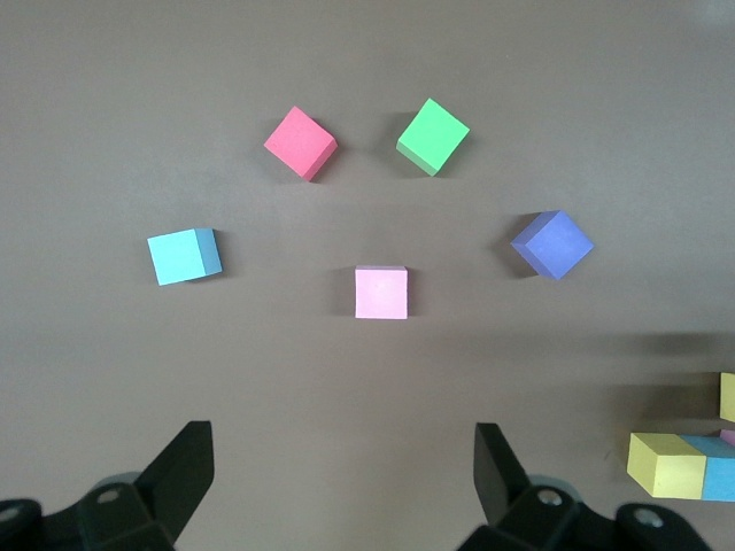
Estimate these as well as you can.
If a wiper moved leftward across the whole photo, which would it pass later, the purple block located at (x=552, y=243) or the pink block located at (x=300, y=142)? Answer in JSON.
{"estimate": "the pink block"}
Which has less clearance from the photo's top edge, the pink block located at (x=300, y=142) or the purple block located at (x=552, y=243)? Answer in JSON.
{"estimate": "the pink block"}
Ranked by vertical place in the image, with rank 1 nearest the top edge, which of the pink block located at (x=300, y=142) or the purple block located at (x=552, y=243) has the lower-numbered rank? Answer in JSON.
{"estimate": "the pink block"}
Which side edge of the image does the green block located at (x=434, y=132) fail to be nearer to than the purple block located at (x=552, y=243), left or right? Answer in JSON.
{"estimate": "right"}
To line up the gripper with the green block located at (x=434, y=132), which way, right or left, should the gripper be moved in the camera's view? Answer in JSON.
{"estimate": "right"}
